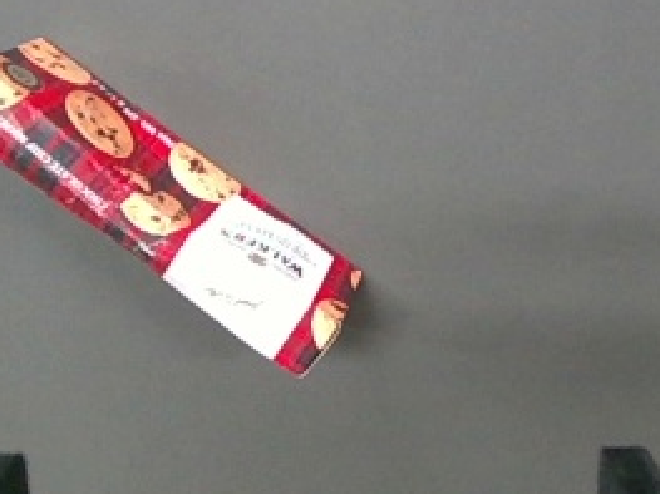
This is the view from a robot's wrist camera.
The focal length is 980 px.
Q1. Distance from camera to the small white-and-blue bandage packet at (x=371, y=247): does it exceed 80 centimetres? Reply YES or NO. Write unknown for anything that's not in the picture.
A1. unknown

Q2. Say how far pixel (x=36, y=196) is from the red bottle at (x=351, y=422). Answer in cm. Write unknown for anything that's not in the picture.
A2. unknown

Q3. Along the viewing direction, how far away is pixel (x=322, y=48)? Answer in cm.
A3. 53.4

